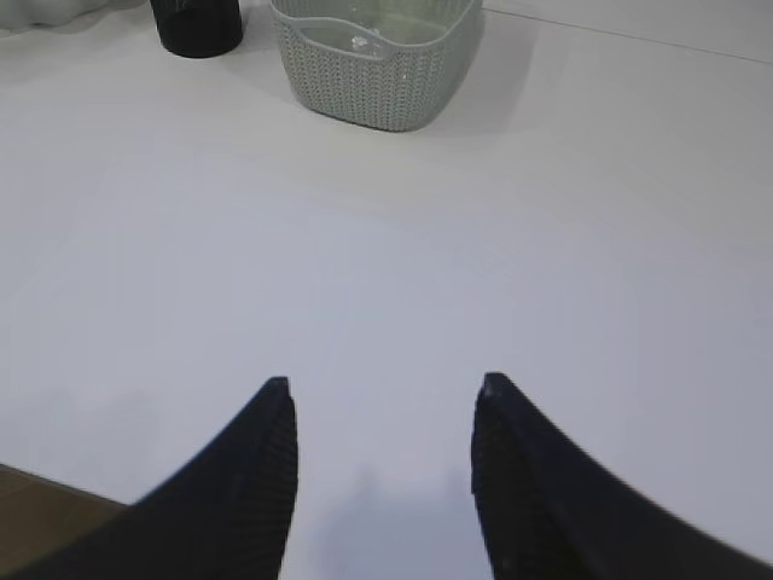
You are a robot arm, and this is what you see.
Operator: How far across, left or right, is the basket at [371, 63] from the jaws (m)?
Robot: left 0.002
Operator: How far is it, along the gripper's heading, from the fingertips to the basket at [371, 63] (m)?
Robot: 0.374
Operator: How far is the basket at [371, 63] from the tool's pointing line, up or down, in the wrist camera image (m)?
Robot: up 0.028
